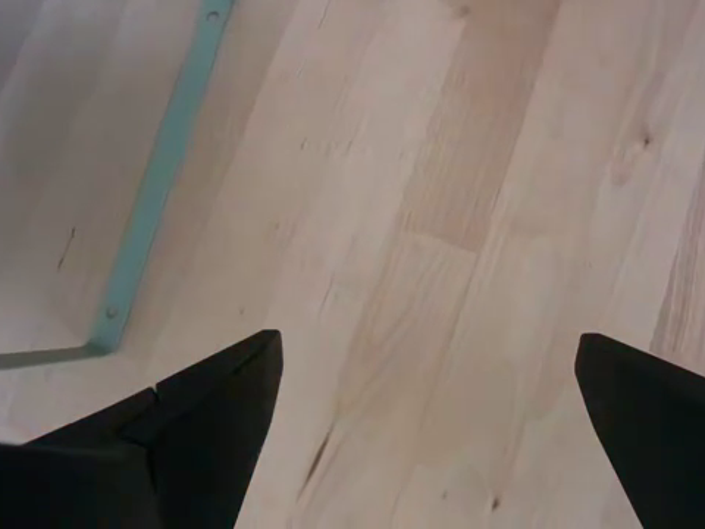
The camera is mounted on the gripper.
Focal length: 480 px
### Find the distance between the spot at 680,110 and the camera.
9.5 inches.

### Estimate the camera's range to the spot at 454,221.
9.6 inches.

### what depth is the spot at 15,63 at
11.1 inches.

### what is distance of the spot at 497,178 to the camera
9.7 inches.

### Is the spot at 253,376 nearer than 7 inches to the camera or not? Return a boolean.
True

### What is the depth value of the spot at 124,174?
10.5 inches.

